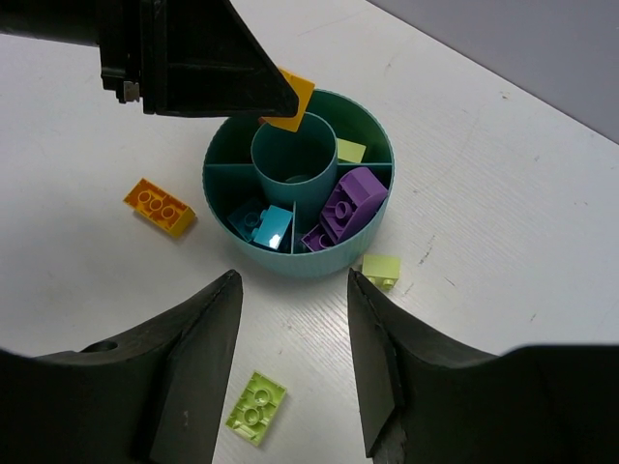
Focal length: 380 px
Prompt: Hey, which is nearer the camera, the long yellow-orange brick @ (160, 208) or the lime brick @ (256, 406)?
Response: The lime brick.

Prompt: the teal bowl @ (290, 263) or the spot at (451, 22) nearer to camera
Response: The teal bowl @ (290, 263).

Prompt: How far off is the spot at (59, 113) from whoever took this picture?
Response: About 44.9 centimetres.

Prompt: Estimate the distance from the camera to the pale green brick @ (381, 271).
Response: About 32.7 centimetres.

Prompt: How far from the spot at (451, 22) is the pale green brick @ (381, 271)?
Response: About 30.7 centimetres.

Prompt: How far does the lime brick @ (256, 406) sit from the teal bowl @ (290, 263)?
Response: About 12.1 centimetres.

